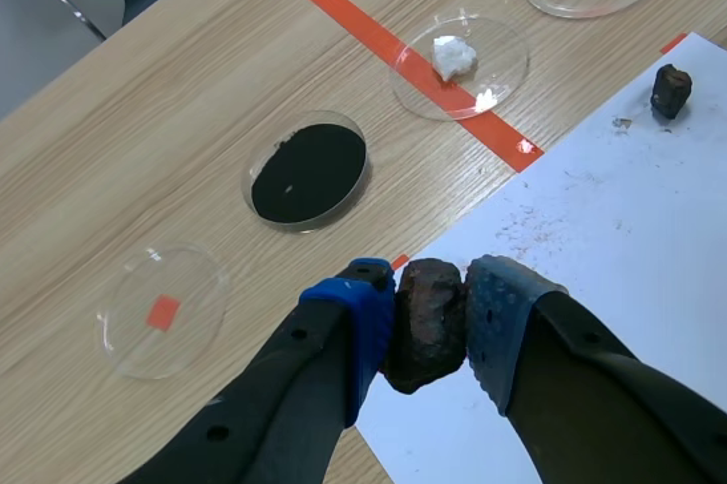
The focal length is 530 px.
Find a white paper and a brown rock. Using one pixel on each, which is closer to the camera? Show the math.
White paper: pixel (643, 220), depth ~ 27.5 cm
Brown rock: pixel (424, 337), depth ~ 14.3 cm
Compare the depths: 14.3 < 27.5
Closer: brown rock
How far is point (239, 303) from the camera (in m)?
0.325
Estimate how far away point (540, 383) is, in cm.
11.2
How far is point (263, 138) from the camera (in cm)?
37.6
